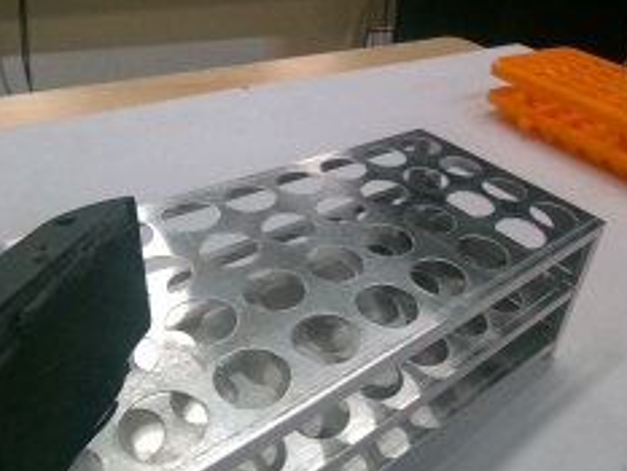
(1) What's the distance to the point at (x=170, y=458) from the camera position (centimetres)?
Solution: 13.0 centimetres
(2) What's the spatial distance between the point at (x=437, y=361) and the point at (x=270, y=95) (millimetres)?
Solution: 346 millimetres
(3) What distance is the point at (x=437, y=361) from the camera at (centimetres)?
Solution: 19.2 centimetres
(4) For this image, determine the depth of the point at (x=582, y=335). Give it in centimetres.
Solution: 27.7 centimetres
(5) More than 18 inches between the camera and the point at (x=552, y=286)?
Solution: no
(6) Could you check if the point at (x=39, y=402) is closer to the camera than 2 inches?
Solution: no
